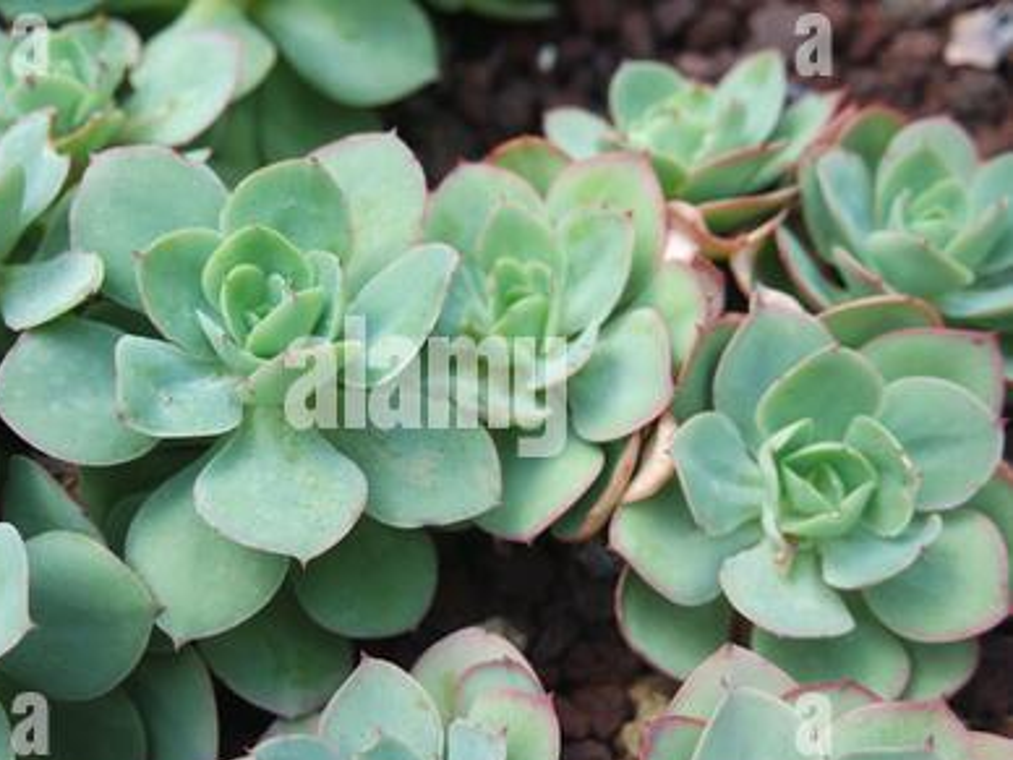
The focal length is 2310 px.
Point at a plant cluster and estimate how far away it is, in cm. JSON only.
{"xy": [419, 724], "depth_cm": 50.5}
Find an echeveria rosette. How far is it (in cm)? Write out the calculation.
Pixel: (236, 403)
Endpoints: (204, 168), (319, 701)
Apparent size = sqrt((319 - 204)^2 + (701 - 168)^2) = 545 px
Real size ≈ 12.7 cm
Distance from the camera = focal length * real size / apparent size = 2310 * 12.7 / 545 = 53.8 cm
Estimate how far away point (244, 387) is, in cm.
53.0
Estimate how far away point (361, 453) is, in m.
0.54
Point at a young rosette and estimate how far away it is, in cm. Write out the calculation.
Pixel: (562, 322)
Endpoints: (557, 150), (573, 536)
Apparent size = sqrt((573 - 557)^2 + (536 - 150)^2) = 386 px
Real size ≈ 9.5 cm
Distance from the camera = focal length * real size / apparent size = 2310 * 9.5 / 386 = 56.9 cm
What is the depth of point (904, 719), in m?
0.50
